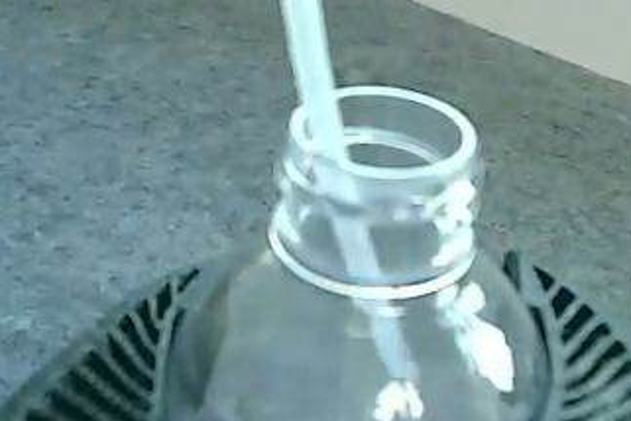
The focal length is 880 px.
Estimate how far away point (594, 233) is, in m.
0.373
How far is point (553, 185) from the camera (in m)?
0.396
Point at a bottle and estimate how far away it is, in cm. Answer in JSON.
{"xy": [348, 414], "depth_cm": 9.7}
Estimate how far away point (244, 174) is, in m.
0.374
